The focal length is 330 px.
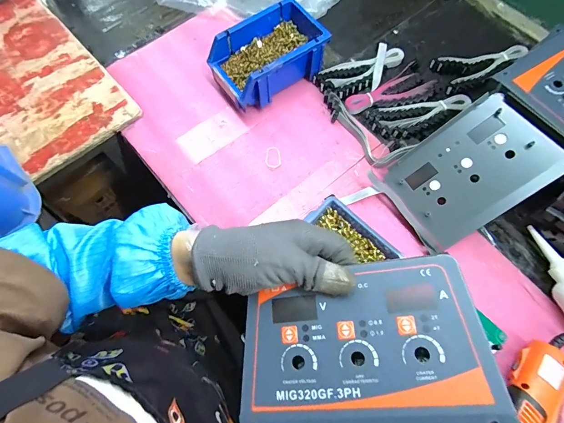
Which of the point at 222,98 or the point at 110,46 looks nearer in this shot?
the point at 222,98

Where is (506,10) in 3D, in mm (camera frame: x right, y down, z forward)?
(411, -368, 608)

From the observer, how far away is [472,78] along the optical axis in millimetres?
528

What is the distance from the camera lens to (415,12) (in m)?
0.60

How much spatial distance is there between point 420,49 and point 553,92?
0.23 meters

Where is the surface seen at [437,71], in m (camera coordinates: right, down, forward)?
(0.252, -0.227, 0.540)

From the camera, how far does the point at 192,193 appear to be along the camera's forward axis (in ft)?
1.54

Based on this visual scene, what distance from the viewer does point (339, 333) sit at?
26.9 cm

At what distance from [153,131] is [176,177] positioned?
87 millimetres

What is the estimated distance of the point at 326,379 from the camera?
0.26 m

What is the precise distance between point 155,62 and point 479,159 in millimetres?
515

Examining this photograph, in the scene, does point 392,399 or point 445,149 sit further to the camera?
point 445,149

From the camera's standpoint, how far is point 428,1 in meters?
0.61

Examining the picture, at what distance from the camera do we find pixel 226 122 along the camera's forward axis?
20.09 inches

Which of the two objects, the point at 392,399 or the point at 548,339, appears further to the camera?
the point at 548,339

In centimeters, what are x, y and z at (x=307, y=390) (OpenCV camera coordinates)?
(2.0, 14.0, 26.0)

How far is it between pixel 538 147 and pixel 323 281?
1.085 feet

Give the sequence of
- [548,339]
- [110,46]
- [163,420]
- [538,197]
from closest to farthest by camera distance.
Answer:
[163,420], [548,339], [538,197], [110,46]

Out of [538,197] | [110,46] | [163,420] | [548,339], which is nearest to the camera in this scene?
[163,420]

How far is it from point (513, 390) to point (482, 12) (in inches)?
23.85

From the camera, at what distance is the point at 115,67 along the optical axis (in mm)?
548

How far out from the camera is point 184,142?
49.3 centimetres

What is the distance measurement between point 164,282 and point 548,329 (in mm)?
434
